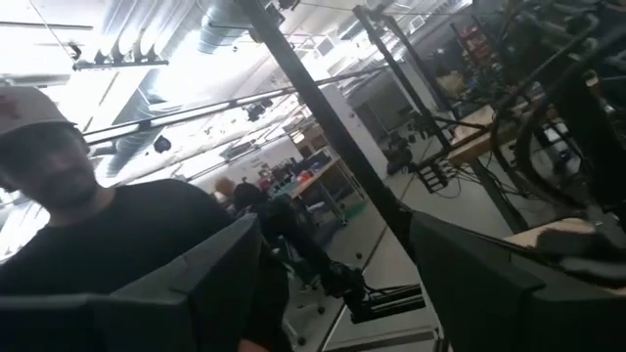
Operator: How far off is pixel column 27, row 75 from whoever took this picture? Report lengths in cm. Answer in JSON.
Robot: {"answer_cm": 211.3}
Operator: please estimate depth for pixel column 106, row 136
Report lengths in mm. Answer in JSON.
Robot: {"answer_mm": 2627}
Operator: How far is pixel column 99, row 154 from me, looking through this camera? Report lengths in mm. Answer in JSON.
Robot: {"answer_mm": 3611}
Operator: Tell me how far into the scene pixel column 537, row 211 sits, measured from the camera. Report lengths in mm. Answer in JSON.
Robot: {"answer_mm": 1957}
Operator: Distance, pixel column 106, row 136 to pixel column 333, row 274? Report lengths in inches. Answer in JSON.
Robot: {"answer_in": 101.8}
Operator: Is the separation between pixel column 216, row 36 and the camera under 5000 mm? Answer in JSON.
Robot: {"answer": true}
